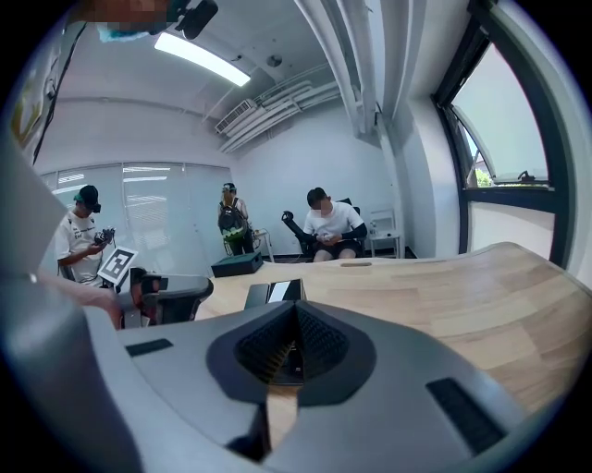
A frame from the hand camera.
**Question:** Estimate, in the real 3D scene, the distance from the telephone located at (273, 293) to the surface at (244, 264). (Unit: m) Number only.
**Answer:** 0.42

**Question:** Give me the range from the camera to the telephone located at (273, 293). (Unit: m) Number only.
**Answer:** 0.26

**Question:** how far away is the surface at (202, 190) from the surface at (256, 221)
(Unit: m) Number only.
**Answer:** 1.34

**Question:** Which one is closer up, the surface at (386, 151) or the surface at (256, 221)?
**Answer:** surface at (386, 151)

**Question:** Could you work out the distance between the surface at (414, 261) and the surface at (235, 134), in m? Number only.
**Answer:** 3.31

**Question:** Is the surface at (414, 261) more than 0.2m from where the picture was taken?
**Answer:** Yes.

**Question:** Okay, how far behind the surface at (244, 264) does the surface at (202, 190) sit, in m? Number only.
**Answer:** 1.78

